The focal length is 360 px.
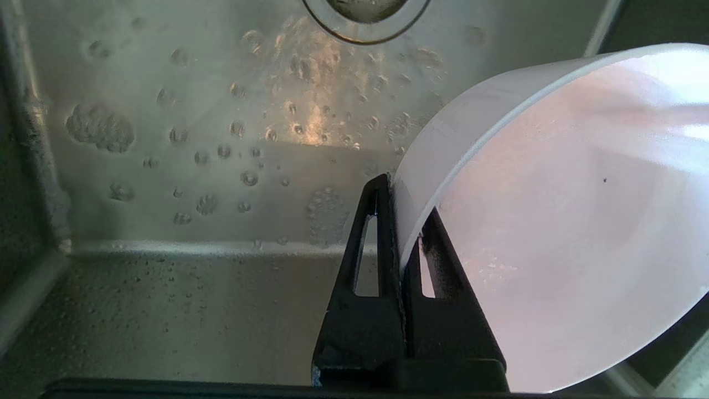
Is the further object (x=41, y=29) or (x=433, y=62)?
(x=433, y=62)

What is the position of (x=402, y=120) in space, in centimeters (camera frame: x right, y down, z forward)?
(4.4, -7.9, 33.9)

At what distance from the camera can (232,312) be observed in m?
0.304

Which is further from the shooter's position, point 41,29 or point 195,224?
point 195,224

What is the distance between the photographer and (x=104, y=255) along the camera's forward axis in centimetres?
31.9

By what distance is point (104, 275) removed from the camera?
0.998ft

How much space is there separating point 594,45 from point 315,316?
14.22 inches

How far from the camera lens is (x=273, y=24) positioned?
0.273 meters

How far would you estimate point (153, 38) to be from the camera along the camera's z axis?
258 mm

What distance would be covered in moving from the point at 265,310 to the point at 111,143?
0.185 meters

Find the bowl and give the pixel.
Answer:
[554,221]

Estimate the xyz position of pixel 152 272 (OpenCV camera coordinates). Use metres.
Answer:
(-0.180, 0.061, 0.318)

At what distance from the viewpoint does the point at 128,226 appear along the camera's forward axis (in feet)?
1.051

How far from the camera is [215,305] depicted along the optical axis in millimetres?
306

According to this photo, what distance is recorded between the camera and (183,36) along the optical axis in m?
0.262

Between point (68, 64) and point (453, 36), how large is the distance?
0.297m

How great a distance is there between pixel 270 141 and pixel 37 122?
169 mm
